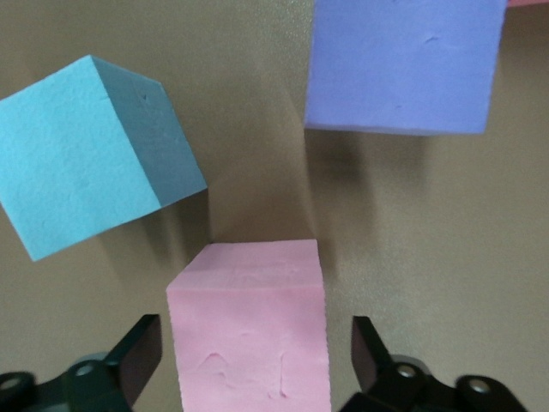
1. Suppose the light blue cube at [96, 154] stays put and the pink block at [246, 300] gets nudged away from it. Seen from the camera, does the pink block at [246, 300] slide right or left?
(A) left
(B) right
B
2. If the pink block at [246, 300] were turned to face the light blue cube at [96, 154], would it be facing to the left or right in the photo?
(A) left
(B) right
A
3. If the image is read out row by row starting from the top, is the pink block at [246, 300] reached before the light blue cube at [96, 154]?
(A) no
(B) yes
A
